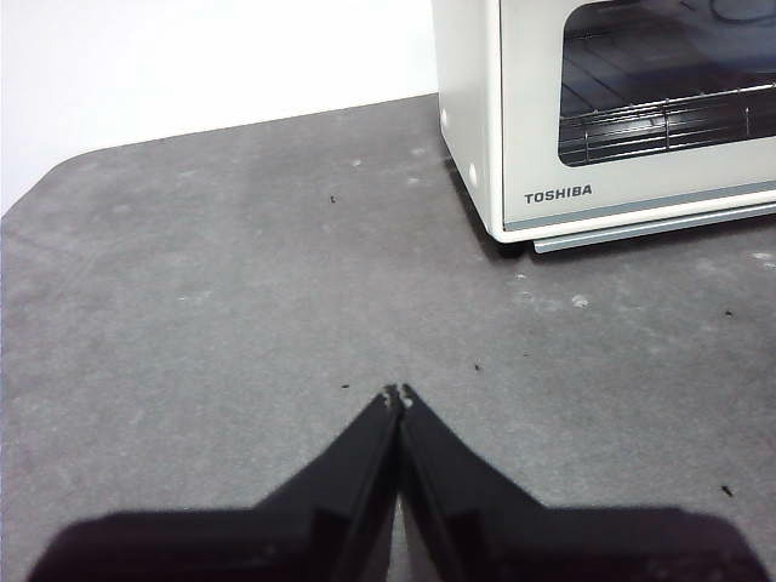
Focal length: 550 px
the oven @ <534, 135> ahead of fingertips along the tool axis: 22.3 centimetres
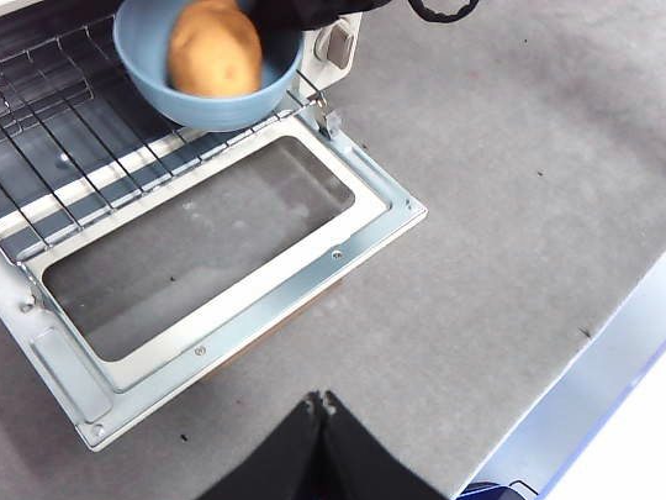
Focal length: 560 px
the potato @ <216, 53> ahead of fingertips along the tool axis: 27.1 centimetres
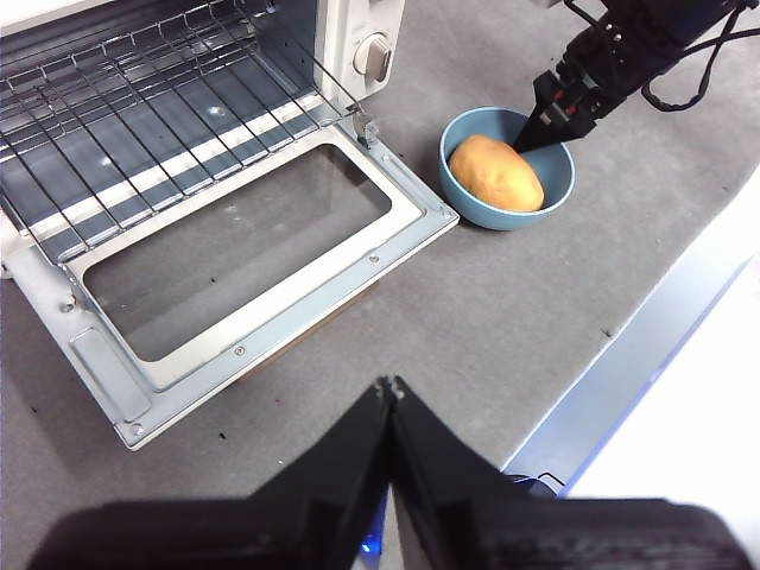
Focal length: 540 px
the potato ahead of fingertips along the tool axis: 35.4 centimetres
